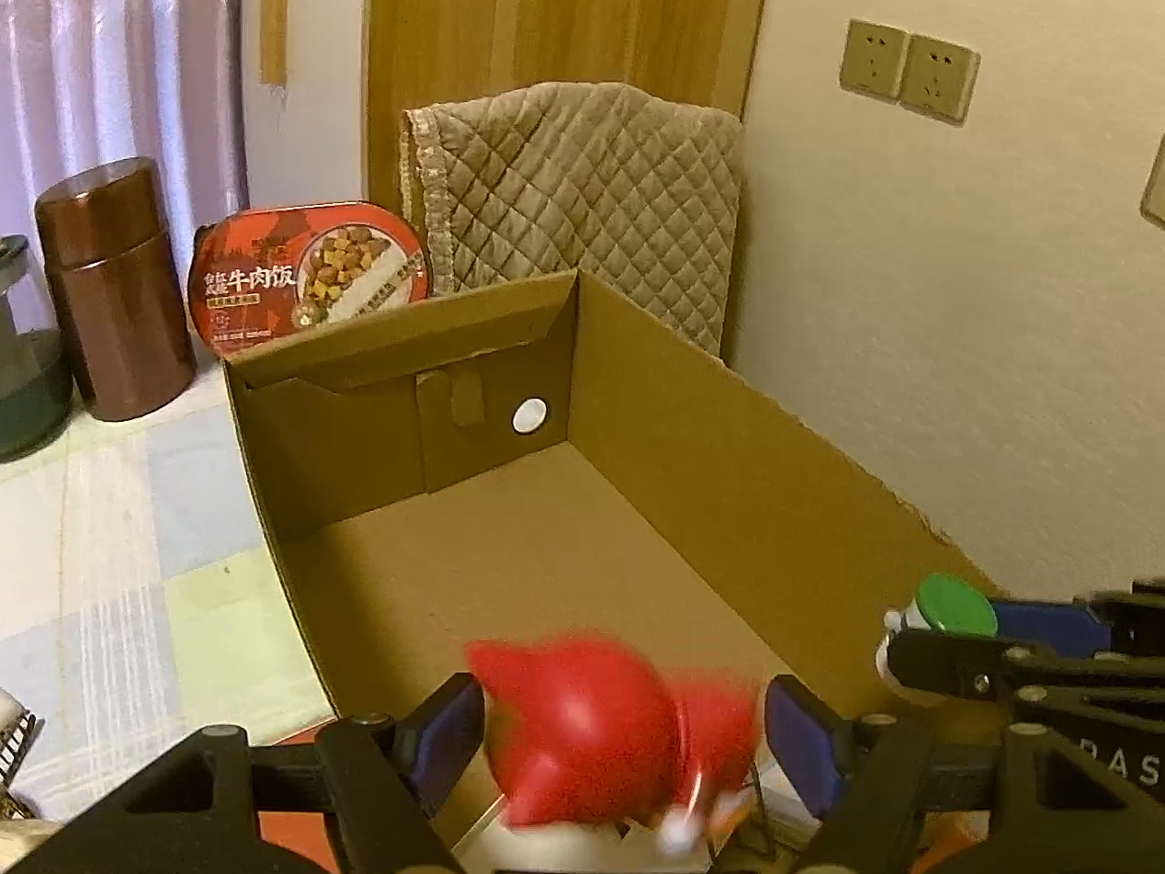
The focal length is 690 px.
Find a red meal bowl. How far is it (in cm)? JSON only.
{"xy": [311, 272], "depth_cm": 48.4}
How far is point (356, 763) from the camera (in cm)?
8.4
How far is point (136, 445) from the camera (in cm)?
42.6
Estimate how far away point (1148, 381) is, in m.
0.531
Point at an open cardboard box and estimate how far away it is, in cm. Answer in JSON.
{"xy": [830, 451], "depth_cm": 28.3}
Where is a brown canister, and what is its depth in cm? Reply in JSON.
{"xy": [118, 290], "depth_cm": 39.0}
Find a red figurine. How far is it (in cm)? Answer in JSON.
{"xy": [595, 745], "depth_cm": 12.3}
